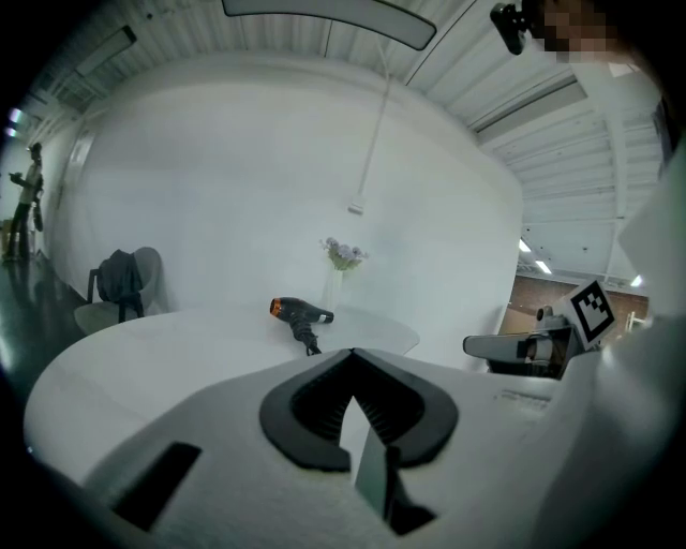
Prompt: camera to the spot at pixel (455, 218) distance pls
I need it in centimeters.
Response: Looks like 105.5 centimeters.

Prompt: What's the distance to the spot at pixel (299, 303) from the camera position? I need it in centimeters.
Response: It's roughly 52.6 centimeters from the lens.

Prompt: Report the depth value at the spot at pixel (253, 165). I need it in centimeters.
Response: Approximately 73.3 centimeters.

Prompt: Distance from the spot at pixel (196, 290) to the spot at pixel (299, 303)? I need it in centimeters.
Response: Around 73.9 centimeters.

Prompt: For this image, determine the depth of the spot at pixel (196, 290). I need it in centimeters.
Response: About 74.1 centimeters from the camera.

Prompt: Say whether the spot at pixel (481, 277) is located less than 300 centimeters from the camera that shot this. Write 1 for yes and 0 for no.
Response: 1

